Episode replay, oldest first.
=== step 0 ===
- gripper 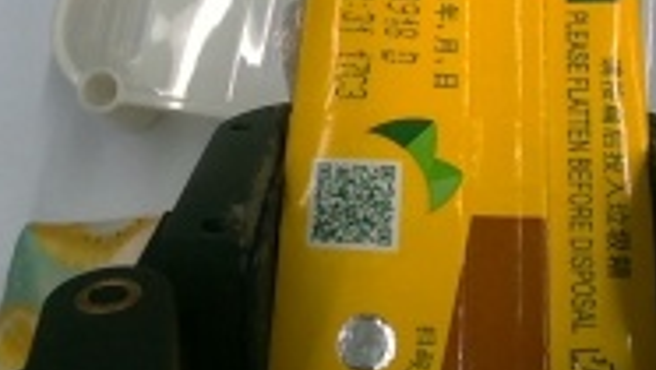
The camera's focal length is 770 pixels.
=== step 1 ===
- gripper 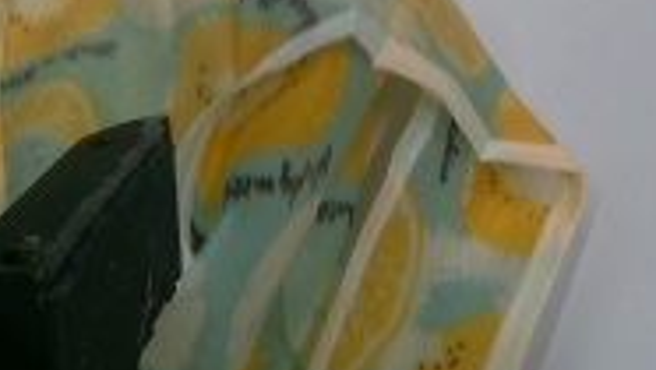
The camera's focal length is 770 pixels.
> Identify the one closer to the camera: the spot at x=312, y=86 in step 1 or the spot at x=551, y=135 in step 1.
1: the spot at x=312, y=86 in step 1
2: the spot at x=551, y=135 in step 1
1: the spot at x=312, y=86 in step 1
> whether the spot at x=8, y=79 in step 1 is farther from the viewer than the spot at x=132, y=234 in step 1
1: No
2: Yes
2: Yes
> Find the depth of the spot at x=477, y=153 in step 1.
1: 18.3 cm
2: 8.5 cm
1: 18.3 cm
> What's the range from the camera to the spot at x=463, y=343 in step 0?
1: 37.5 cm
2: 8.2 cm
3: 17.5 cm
2: 8.2 cm
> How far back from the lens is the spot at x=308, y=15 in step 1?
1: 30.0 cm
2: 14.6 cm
2: 14.6 cm
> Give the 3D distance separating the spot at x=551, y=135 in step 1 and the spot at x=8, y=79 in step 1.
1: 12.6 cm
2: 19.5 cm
1: 12.6 cm
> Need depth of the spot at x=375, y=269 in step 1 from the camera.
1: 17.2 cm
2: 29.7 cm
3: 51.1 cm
1: 17.2 cm
